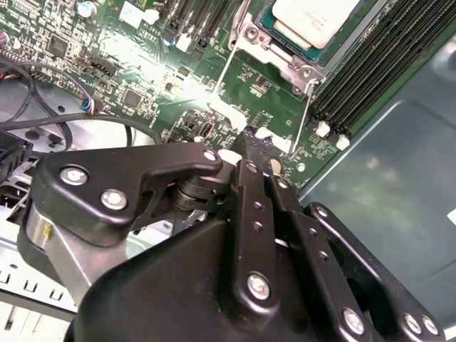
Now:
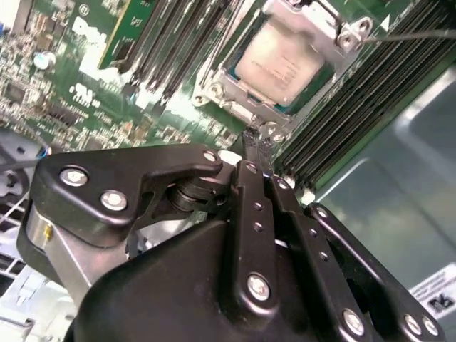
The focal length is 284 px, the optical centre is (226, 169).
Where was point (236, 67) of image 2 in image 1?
[273, 7]
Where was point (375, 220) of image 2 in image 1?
[416, 153]
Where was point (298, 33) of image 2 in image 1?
out of view
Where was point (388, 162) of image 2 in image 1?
[426, 99]
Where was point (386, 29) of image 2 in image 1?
out of view
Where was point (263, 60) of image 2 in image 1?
out of view
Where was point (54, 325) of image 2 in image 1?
hidden
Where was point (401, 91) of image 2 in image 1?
[440, 25]
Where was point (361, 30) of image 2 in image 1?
out of view
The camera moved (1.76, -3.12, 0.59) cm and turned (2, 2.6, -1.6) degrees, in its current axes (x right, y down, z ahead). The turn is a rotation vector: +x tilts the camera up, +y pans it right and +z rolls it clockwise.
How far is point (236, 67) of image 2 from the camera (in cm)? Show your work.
Match in image 1: (273, 7)
Lens distortion: small
Without the rotation = (273, 7) rotated by (-2, -2.6, 1.6) degrees = (263, 22)
Disparity in y = 22 − 67 = -45 px
Pixels from centre = 22 − 169 = -147 px
Depth = (focal length × move down − pixels from centre × move ahead) / disparity = (284 × (-3.12) − (-147) × 0.59) / (-45) = (-886.08 − (-86.73)) / (-45) = -799.35 / (-45) = 17.8 cm
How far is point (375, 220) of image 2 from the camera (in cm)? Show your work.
Match in image 1: (416, 153)
Lens distortion: small
Without the rotation = (416, 153) rotated by (-2, -2.6, 1.6) degrees = (398, 168)
Disparity in y = 168 − 220 = -52 px
Pixels from centre = 168 − 169 = -1 px
Depth = (focal length × move down − pixels from centre × move ahead) / disparity = (284 × (-3.12) − (-1) × 0.59) / (-52) = (-886.08 − (-0.59)) / (-52) = -885.49 / (-52) = 17.0 cm
